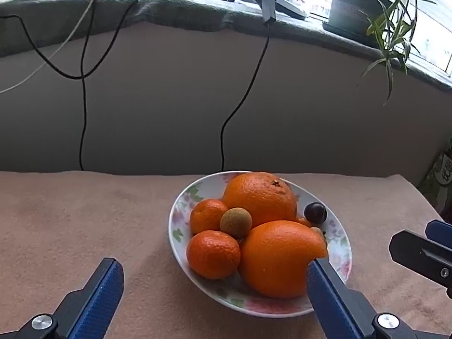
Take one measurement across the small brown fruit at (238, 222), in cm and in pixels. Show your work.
Real size: about 2.5 cm
Edges: (223, 215), (250, 228)
Size in pixels = sqrt((250 - 223)^2 + (228 - 215)^2) = 30 px
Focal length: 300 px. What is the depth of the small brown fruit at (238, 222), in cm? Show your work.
Distance from the camera = focal length * real size / size in pixels = 300 * 2.5 / 30 = 25.0 cm
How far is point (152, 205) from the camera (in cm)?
31.8
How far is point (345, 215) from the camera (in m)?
0.365
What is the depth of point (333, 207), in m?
0.375
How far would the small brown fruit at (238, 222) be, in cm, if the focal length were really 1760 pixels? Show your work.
Distance from the camera = focal length * real size / size in pixels = 1760 * 2.5 / 30 = 146.7 cm
